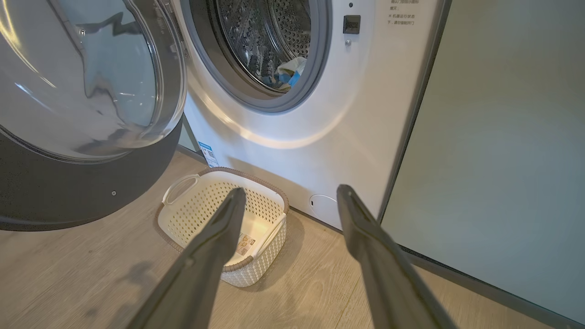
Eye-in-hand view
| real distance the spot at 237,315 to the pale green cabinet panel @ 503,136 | 55.5 centimetres |
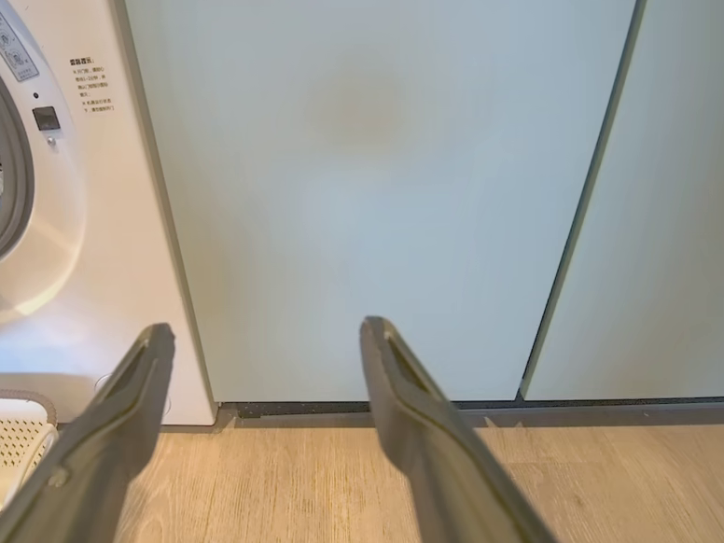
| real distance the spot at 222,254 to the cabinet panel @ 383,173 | 18.9 centimetres |
